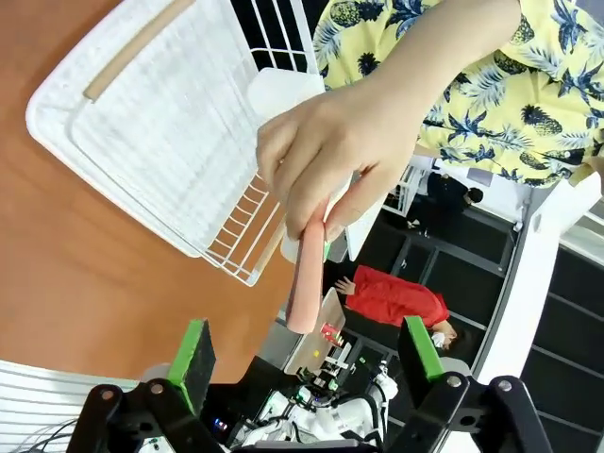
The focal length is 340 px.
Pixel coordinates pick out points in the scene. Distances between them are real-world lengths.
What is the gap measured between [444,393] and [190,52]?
483 mm

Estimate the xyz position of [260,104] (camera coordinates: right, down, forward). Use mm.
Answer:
(-63, -198, 505)

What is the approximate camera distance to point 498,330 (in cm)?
378.5

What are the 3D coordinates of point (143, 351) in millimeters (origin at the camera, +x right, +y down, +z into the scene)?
(-296, 225, 571)

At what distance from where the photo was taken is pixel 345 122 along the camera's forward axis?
0.246 metres

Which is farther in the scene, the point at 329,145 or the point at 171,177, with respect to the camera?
the point at 171,177

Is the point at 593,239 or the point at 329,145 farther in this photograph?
the point at 593,239

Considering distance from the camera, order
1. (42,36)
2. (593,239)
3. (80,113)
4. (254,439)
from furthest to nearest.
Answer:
(593,239), (254,439), (80,113), (42,36)

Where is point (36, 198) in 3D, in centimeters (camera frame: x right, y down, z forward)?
(-29.5, -3.7, 29.9)

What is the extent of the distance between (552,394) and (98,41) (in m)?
5.230

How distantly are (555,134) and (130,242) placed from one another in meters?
0.771

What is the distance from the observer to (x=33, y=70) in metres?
0.237

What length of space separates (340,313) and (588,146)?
2.255 m

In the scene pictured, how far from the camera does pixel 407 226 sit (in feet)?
17.413

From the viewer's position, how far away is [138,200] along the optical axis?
0.445 m

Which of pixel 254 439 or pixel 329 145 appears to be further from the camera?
pixel 254 439

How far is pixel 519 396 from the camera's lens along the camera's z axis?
94mm

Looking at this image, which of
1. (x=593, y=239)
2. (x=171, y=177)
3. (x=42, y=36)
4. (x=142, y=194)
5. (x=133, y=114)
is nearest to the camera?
(x=42, y=36)

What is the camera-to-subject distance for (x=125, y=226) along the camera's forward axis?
44.4cm

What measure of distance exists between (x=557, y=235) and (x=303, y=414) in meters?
4.487

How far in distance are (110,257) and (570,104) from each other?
2.640 feet

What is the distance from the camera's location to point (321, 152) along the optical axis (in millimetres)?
254

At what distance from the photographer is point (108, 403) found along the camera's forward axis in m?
0.096
